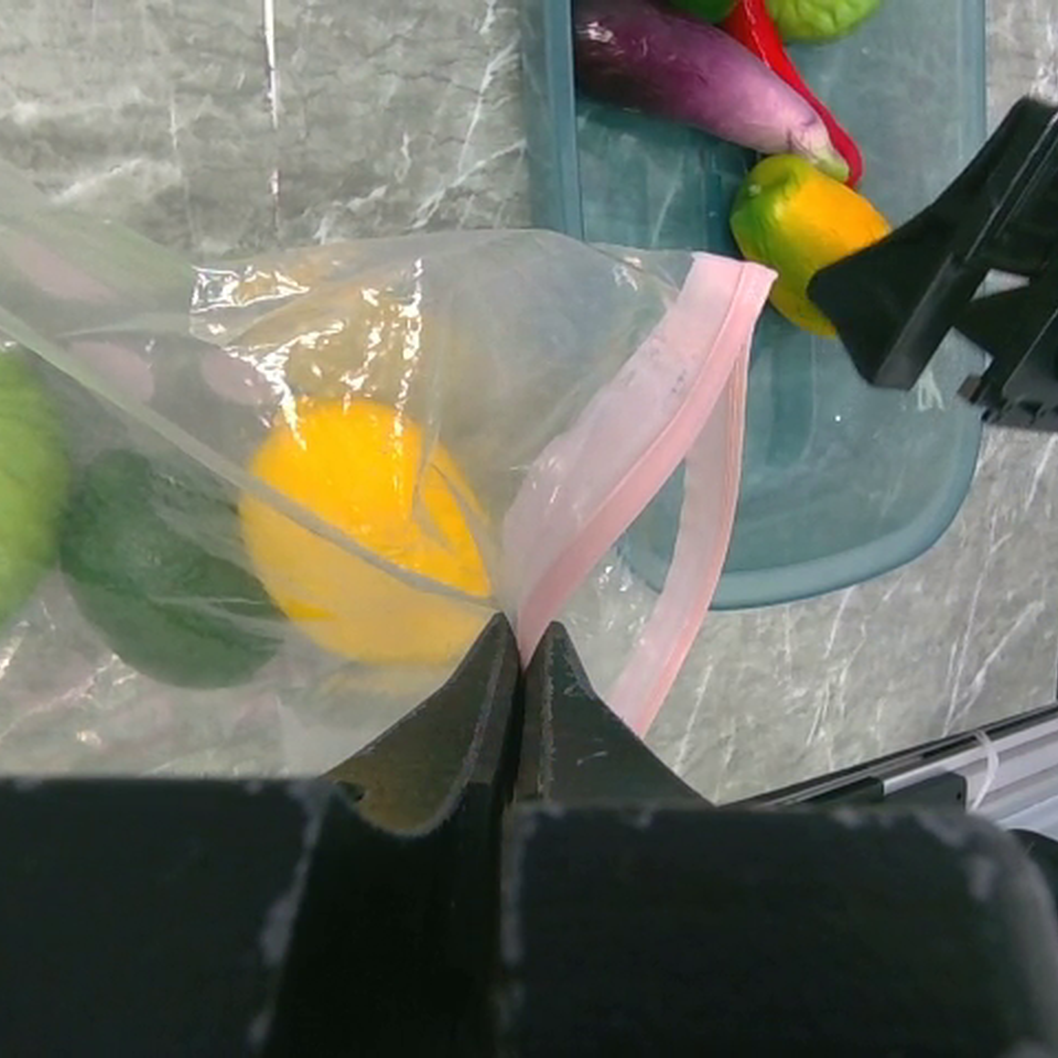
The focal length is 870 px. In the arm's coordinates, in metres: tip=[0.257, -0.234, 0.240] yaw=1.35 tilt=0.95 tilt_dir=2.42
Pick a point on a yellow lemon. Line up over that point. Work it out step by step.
Yellow lemon: at (353, 461)
Going straight down, the gripper lands at: (313, 563)
Offset right in the picture ~ 0.011 m
Offset up in the picture ~ 0.029 m
Picture right, in the arm's axes = (cos(yaw), sin(yaw)) = (cos(1.35), sin(1.35)) = (0.219, 0.976)
Picture up, in the arm's axes = (-sin(yaw), cos(yaw)) = (-0.976, 0.219)
Move = offset right * picture right + offset up * picture up = 0.011 * (0.219, 0.976) + 0.029 * (-0.976, 0.219) = (-0.026, 0.017) m
Goal = tip + move = (0.257, -0.234) + (-0.026, 0.017) = (0.231, -0.217) m
Length of the move = sqrt((-0.026)**2 + 0.017**2) = 0.031 m
Already lined up (within 0.02 m)? 0.031 >= 0.02, so no
